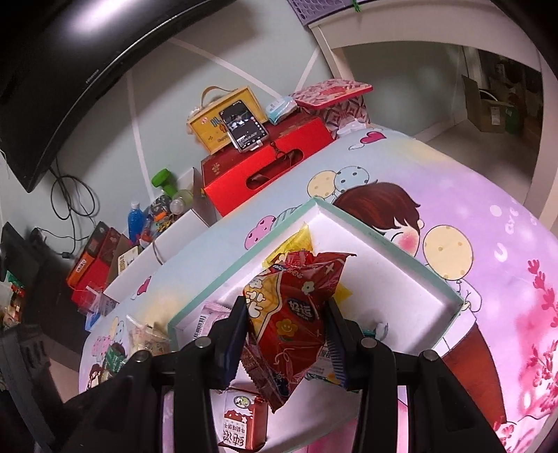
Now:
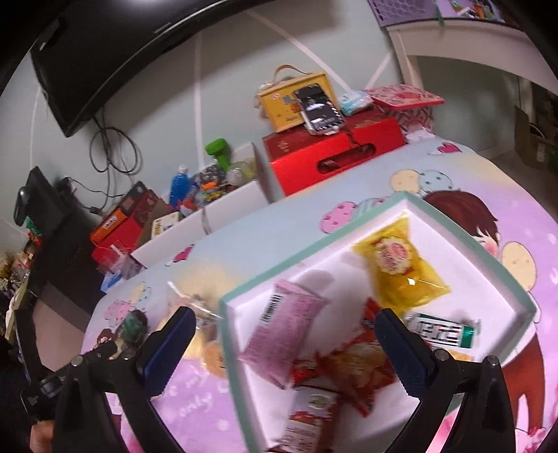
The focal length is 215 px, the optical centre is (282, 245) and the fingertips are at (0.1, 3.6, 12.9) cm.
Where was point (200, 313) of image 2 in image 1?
[154, 339]
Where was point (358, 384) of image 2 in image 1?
[275, 385]
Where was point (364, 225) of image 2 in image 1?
[277, 238]
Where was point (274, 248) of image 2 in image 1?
[210, 271]
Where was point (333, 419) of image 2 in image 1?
[255, 417]
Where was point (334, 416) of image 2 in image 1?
[255, 414]
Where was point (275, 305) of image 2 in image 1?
[200, 325]
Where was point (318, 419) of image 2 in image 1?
[244, 416]
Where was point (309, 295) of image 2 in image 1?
[228, 312]
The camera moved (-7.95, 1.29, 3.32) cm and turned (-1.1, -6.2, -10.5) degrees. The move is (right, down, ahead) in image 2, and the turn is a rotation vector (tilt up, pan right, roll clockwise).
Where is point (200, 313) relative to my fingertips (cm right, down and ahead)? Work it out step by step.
Match in image 1: (154, 339)
Lens distortion: too large to triangulate
Estimated depth ≈ 22.9 cm
Right of the camera ≈ -9.7 cm
Down from the camera ≈ 8.0 cm
From the fingertips = (right, down, depth) - fingertips = (-9.7, 8.0, 22.9) - (0.1, 3.6, 12.9) = (-9.8, 4.4, 10.0) cm
Between the fingers? no
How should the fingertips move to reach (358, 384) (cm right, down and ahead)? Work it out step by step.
Match in image 1: (275, 385)
Lens distortion: too large to triangulate
Estimated depth ≈ 14.0 cm
Right of the camera ≈ 6.1 cm
Down from the camera ≈ 11.3 cm
From the fingertips = (right, down, depth) - fingertips = (6.1, 11.3, 14.0) - (0.1, 3.6, 12.9) = (6.0, 7.7, 1.1) cm
Between the fingers? no
